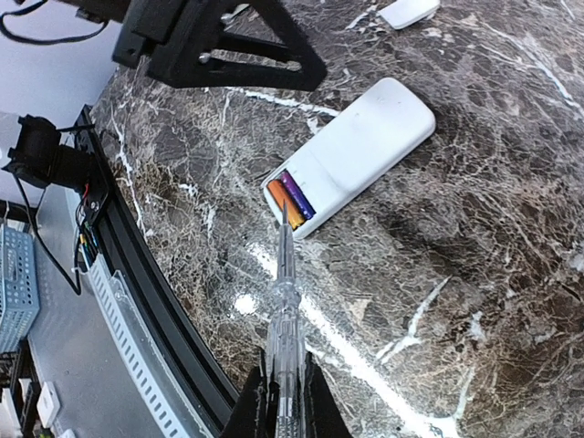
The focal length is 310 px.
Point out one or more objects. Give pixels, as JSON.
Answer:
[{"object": "probe", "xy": [283, 283]}]

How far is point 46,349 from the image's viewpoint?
1.457 feet

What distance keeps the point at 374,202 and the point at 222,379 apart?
19.2 centimetres

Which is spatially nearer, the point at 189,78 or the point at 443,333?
the point at 189,78

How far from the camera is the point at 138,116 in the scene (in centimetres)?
39.2

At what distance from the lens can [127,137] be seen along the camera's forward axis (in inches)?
15.57

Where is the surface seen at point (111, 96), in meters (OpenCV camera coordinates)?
(-0.301, -0.216, 0.463)

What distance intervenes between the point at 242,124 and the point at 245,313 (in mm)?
170

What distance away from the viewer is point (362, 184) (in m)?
0.199

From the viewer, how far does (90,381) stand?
0.345 meters

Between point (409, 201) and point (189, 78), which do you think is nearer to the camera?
point (189, 78)

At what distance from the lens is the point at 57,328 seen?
42.2 cm

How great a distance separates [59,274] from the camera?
0.441m

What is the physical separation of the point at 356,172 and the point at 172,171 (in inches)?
8.33

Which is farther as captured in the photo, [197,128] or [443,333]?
[197,128]

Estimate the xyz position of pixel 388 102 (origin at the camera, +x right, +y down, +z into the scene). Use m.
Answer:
(0.071, -0.079, 0.195)

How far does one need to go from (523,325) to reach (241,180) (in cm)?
24.3

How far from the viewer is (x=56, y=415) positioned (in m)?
0.405
